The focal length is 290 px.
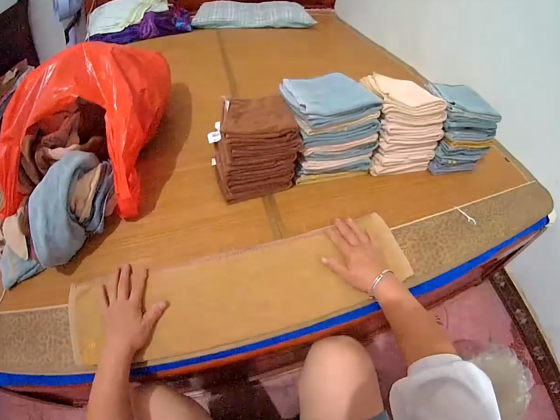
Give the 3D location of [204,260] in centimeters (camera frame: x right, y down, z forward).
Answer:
(-14.2, 9.2, 51.1)

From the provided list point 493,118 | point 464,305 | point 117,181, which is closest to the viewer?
point 117,181

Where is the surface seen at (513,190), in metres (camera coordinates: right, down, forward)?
(0.660, -0.061, 0.614)

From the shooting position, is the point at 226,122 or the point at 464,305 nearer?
the point at 226,122

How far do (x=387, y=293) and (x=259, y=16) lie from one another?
153.4cm

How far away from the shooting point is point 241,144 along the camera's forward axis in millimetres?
500

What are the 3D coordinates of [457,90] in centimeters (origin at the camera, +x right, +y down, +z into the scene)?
(45.8, -32.6, 60.3)

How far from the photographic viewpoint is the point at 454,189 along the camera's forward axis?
62.8cm

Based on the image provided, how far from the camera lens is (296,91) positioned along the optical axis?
0.561 m

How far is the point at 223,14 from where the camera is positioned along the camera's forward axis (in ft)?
4.245

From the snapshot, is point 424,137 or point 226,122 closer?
point 226,122

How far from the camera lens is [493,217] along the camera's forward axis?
0.568m

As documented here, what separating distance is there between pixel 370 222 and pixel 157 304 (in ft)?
1.418

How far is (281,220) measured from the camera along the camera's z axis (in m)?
0.556

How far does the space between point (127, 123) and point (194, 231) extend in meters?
0.246

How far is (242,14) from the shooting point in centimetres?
129.9

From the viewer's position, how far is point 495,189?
62.7cm

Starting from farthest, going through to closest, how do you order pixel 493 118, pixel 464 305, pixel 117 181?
1. pixel 464 305
2. pixel 493 118
3. pixel 117 181

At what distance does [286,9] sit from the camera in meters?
1.306

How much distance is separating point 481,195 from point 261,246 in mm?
578

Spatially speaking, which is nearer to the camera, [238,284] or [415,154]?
[238,284]

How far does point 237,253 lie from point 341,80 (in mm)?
422

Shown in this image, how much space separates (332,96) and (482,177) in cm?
50.5
